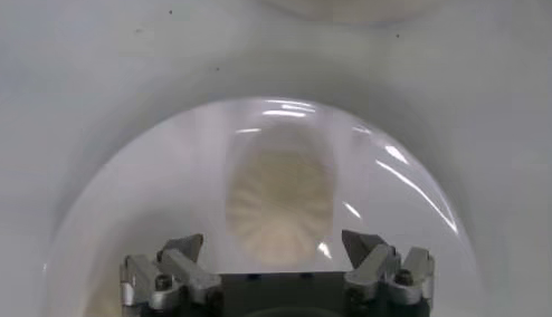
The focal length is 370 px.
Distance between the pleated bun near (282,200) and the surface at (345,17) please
0.167 m.
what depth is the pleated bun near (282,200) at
0.257 m.
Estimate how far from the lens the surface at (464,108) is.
0.320 m.
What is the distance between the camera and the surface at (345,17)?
0.313 m.
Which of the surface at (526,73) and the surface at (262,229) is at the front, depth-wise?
The surface at (262,229).
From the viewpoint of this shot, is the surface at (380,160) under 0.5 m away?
Yes.
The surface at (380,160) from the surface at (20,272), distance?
0.283 m.
